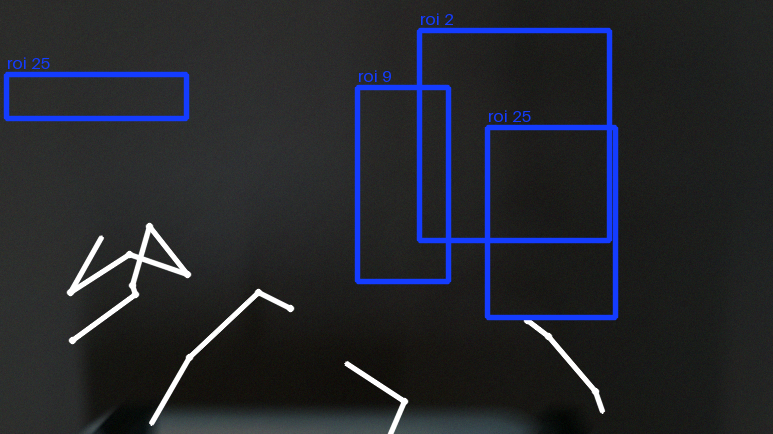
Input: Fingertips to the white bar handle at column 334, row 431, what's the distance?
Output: 68mm
